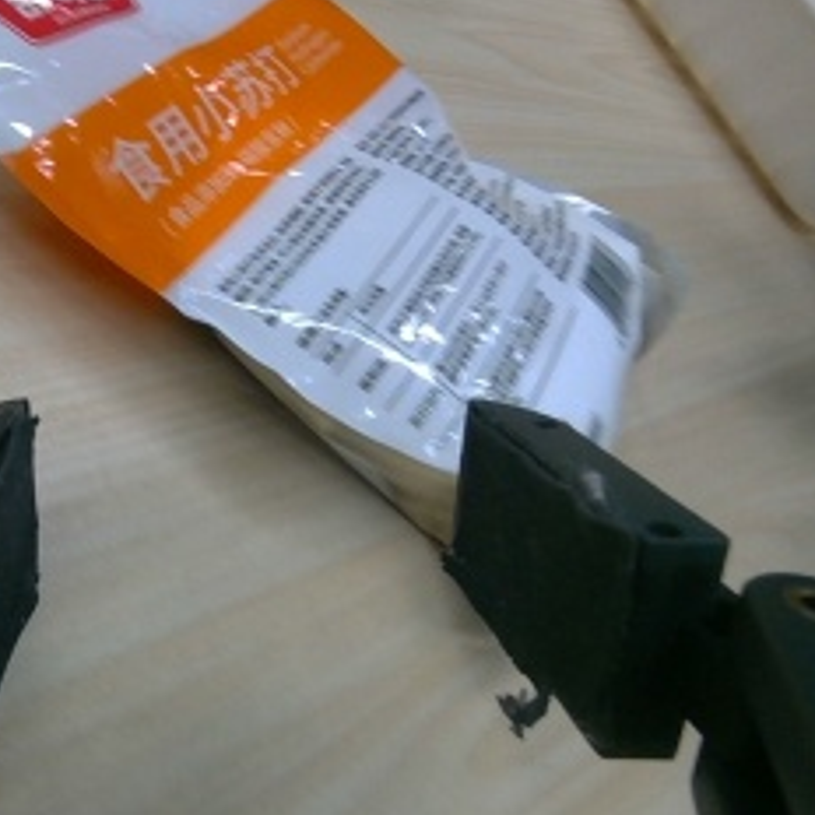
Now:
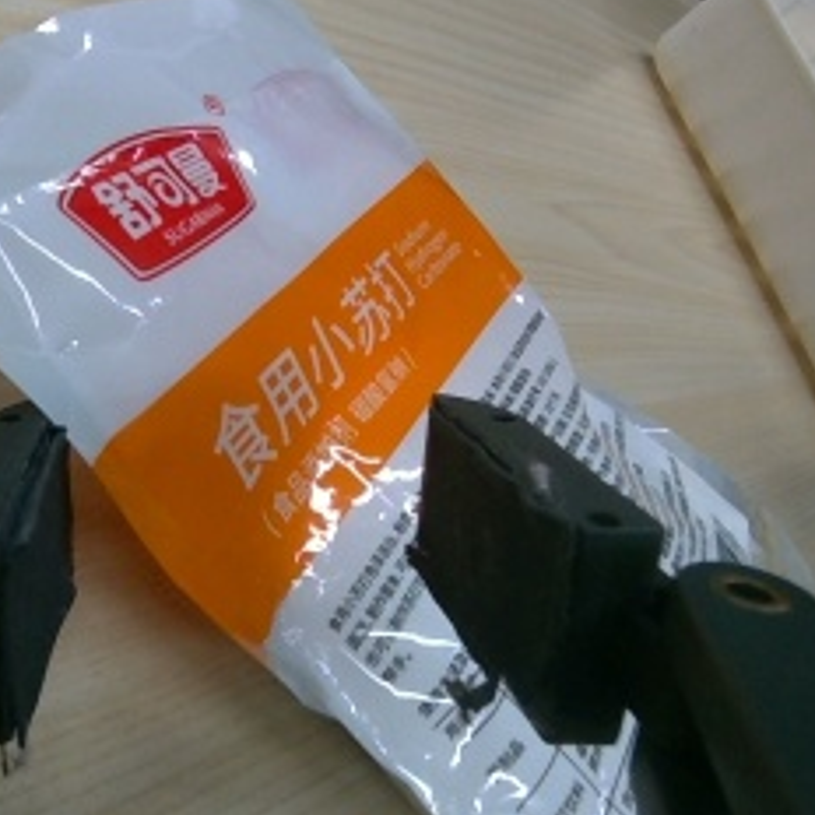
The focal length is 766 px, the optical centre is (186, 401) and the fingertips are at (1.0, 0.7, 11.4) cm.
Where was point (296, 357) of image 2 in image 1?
[182, 113]
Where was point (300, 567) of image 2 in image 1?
[197, 255]
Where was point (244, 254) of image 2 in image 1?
[128, 37]
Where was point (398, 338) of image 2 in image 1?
[282, 108]
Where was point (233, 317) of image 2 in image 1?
[125, 77]
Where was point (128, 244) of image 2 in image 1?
[22, 21]
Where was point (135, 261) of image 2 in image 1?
[29, 33]
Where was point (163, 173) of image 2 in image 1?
out of view
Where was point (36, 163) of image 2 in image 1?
out of view
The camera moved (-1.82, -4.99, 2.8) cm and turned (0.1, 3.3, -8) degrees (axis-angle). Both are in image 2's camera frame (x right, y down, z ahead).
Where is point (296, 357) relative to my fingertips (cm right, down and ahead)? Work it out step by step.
Match in image 1: (182, 113)
Lens distortion: small
Without the rotation = (182, 113) rotated by (-0.1, -3.3, 8) degrees = (178, 114)
Disparity in y = 114 - 357 = -243 px
Pixels from centre = 114 - 401 = -287 px
Depth = (focal length * move down - pixels from centre * move ahead) / disparity = (766 * (-4.99) - (-287) * 2.8) / (-243) = (-3822.34 - (-803.6)) / (-243) = -3018.74 / (-243) = 12.4 cm
Right of the camera = (x - centre x) * depth / focal length = (296 - 186) * 12.4 / 766 = 1.8 cm
Down from the camera = (y - centre y) * depth / focal length = (357 - 401) * 12.4 / 766 = -0.7 cm
Offset = (right, down, depth) - fingertips = (1.8, -0.7, 12.4) - (1.0, 0.7, 11.4) = (0.8, -1.4, 1.0) cm
If I closed now, would that point be between the fingertips? maybe
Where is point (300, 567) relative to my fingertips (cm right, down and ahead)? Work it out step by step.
Match in image 1: (197, 255)
Lens distortion: small
Without the rotation = (197, 255) rotated by (-0.1, -3.3, 8) degrees = (173, 256)
Disparity in y = 256 - 567 = -311 px
Pixels from centre = 256 - 401 = -145 px
Depth = (focal length * move down - pixels from centre * move ahead) / disparity = (766 * (-4.99) - (-145) * 2.8) / (-311) = (-3822.34 - (-406)) / (-311) = -3416.34 / (-311) = 11.0 cm
Right of the camera = (x - centre x) * depth / focal length = (300 - 186) * 11.0 / 766 = 1.6 cm
Down from the camera = (y - centre y) * depth / focal length = (567 - 401) * 11.0 / 766 = 2.4 cm
Offset = (right, down, depth) - fingertips = (1.6, 2.4, 11.0) - (1.0, 0.7, 11.4) = (0.6, 1.7, -0.4) cm
If I closed now, would that point be between the fingertips? maybe
